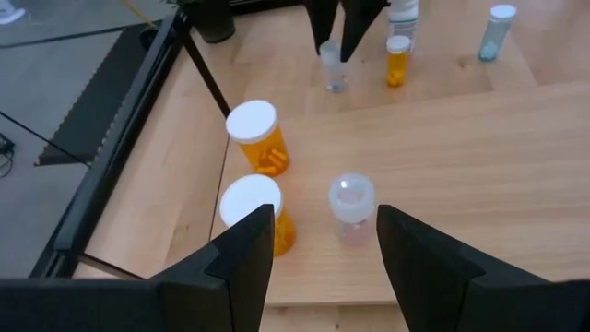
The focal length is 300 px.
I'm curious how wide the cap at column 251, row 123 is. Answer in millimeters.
approximately 45 mm

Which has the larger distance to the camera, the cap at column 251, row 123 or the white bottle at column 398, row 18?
the white bottle

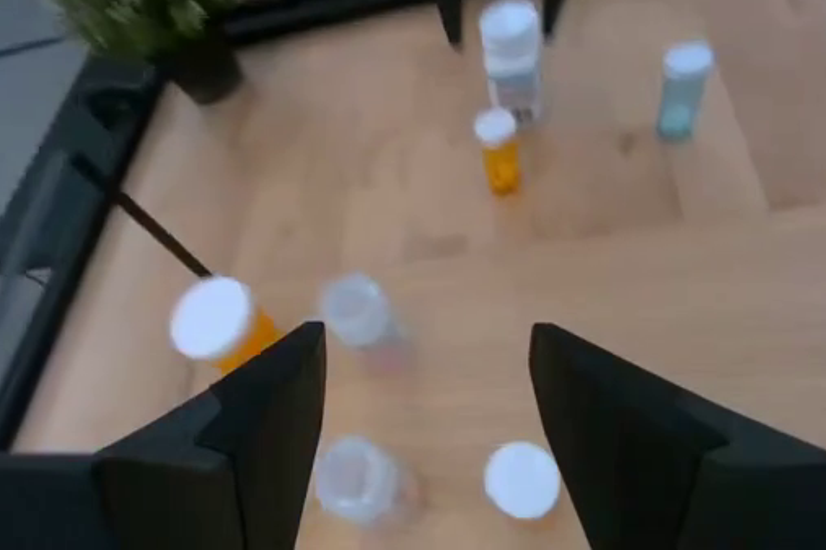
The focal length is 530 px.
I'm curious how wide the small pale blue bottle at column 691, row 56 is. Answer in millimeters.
approximately 24 mm

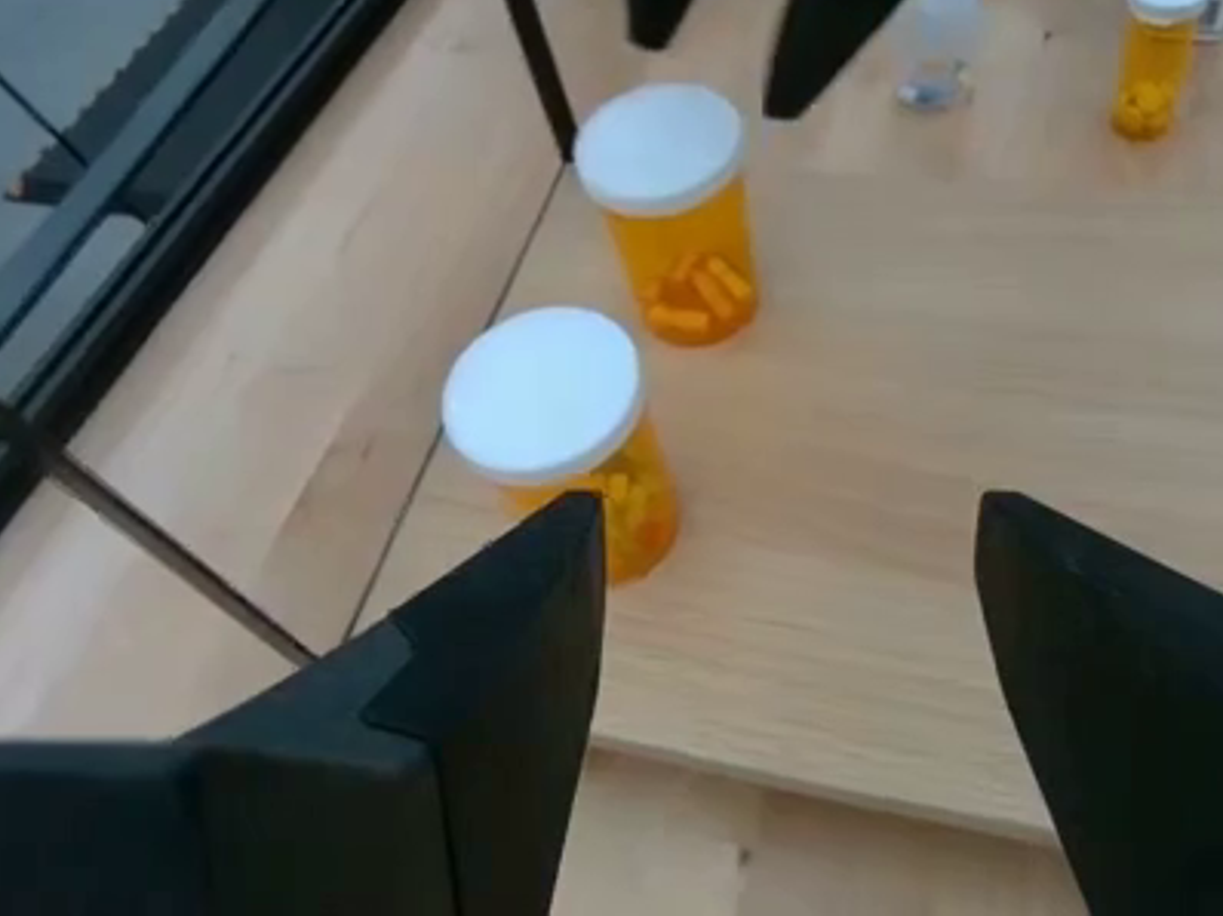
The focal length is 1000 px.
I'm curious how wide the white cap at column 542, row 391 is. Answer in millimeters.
approximately 45 mm

